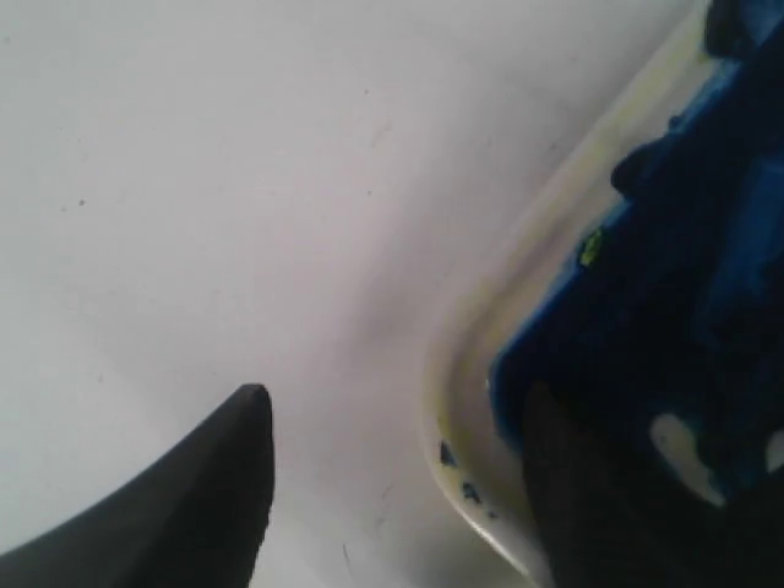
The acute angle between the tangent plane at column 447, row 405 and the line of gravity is 76 degrees.
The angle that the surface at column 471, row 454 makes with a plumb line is 58 degrees.
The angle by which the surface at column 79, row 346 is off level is 0 degrees.
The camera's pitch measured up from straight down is 15 degrees.
